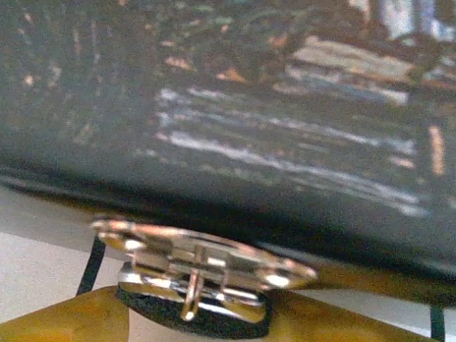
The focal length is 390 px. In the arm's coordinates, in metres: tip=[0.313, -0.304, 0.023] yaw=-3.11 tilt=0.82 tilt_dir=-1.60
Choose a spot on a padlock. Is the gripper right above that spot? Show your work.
Padlock: pixel (196, 280)
Spot straight below the gripper: (194, 306)
Error right in the picture ≈ -0.002 m
Error up in the picture ≈ 0.004 m
Picture right, in the arm's axes = (cos(yaw), sin(yaw)) = (cos(-3.11), sin(-3.11)) = (-1.000, -0.032)
Picture up, in the arm's axes = (-sin(yaw), cos(yaw)) = (0.032, -1.000)
Move = error right × picture right + error up × picture up = -0.002 × (-1.000, -0.032) + 0.004 × (0.032, -1.000) = (0.002, -0.004) m
Target = tip + move = (0.313, -0.304) + (0.002, -0.004) = (0.315, -0.308) m
Length of the move = √(0.002² + (-0.004)²) = 0.004 m
Lined up (within 0.02 m)? 0.004 < 0.02, so yes
